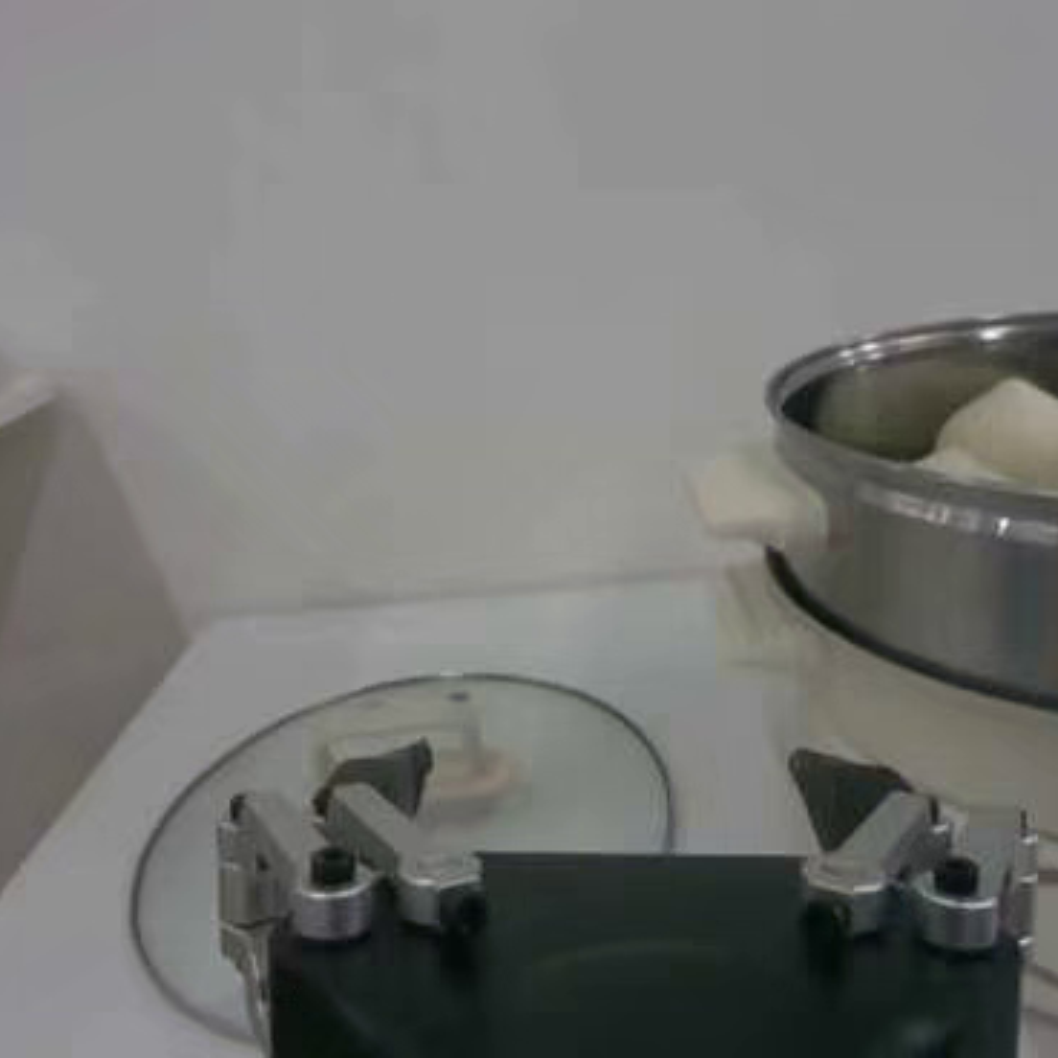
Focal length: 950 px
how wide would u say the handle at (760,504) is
That'd be about 4.3 cm.

